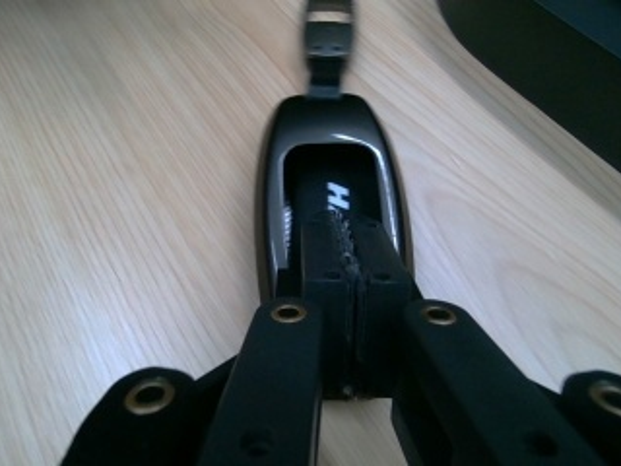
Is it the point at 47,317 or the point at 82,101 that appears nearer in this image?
the point at 47,317

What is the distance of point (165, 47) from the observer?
163mm

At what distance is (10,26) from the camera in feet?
0.552

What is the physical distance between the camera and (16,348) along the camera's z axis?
0.356ft

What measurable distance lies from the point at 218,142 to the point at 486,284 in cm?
9.4

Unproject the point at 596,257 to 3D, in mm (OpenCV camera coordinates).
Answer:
(83, 7, 122)

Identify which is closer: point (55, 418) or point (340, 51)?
point (55, 418)

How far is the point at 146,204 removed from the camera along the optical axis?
0.130m

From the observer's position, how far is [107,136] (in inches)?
5.60

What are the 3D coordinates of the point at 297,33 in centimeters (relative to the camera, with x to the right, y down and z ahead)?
(-0.5, -7.9, 16.7)

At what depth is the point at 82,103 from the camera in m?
0.149

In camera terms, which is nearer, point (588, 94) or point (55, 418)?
point (55, 418)

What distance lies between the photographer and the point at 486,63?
156mm

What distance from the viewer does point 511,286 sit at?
0.387 ft

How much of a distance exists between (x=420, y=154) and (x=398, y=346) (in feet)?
0.271

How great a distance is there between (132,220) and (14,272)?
0.035 metres

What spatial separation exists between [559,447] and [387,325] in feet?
0.109

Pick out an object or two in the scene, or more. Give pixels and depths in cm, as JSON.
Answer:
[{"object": "fob", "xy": [276, 195], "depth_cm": 9.5}]
